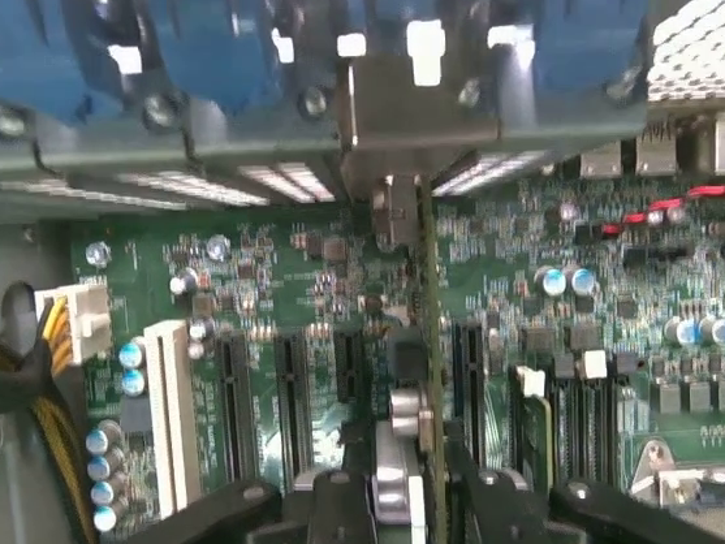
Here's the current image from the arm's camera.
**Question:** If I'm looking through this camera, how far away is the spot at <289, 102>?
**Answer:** Somewhere near 6.7 centimeters.

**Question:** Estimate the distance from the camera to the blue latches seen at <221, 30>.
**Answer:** Roughly 5.5 centimeters.

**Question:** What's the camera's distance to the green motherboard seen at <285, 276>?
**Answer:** Estimated at 17.8 centimeters.

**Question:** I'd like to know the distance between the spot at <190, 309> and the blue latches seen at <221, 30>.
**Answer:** Estimated: 13.7 centimeters.

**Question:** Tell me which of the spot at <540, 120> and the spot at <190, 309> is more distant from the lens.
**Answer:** The spot at <190, 309>, by depth.

